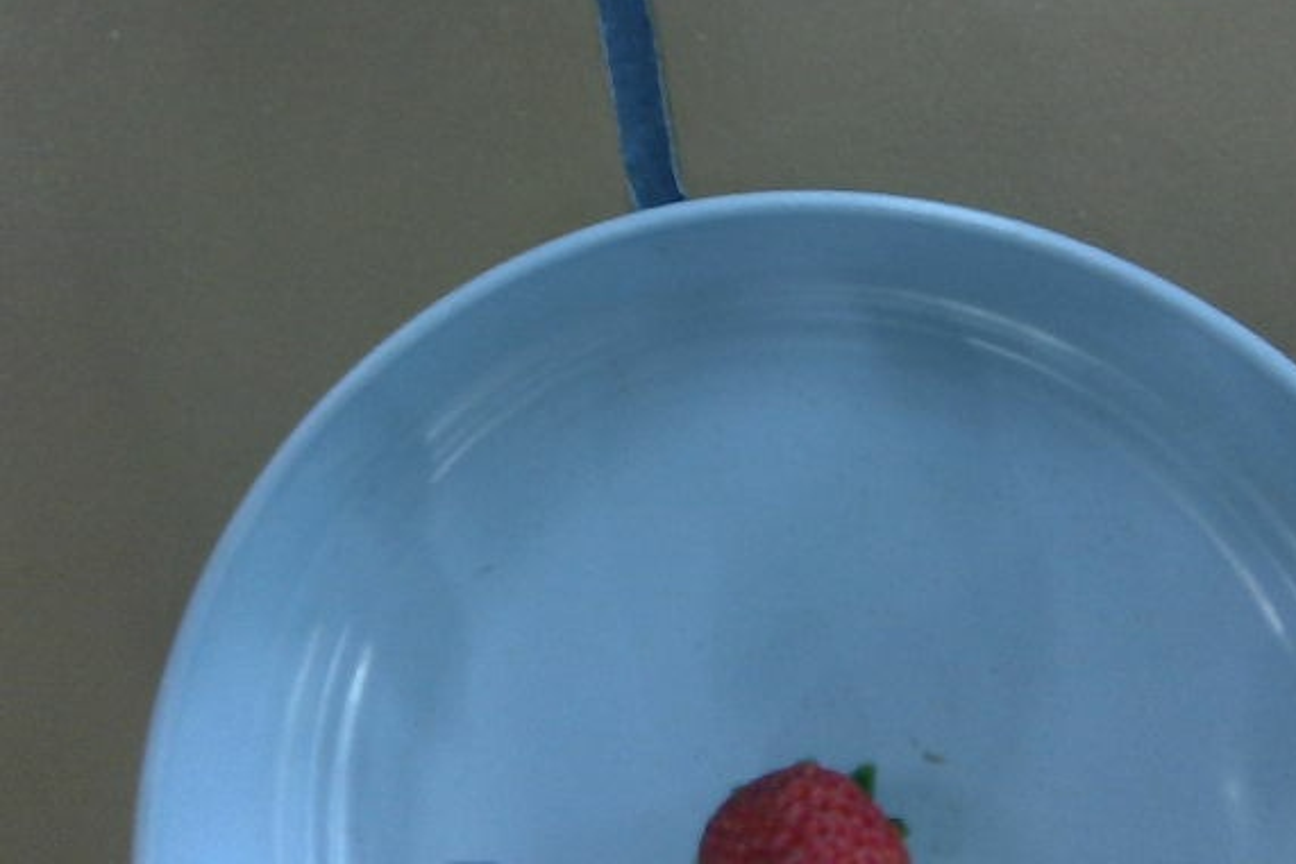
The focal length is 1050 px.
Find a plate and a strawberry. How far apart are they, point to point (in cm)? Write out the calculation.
Plate: at (743, 484), depth ~ 16.9 cm
Strawberry: at (804, 812), depth ~ 15.5 cm
Gap in the image plane ~ 4.7 cm
Depth gap = 16.9 - 15.5 = 1.4 cm
Total distance = sqrt(gap in the image plane**2 + depth gap**2) = sqrt(4.7**2 + 1.4**2) = 4.9 cm
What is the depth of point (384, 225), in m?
0.19
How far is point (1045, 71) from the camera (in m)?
0.17
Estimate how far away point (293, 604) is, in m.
0.17
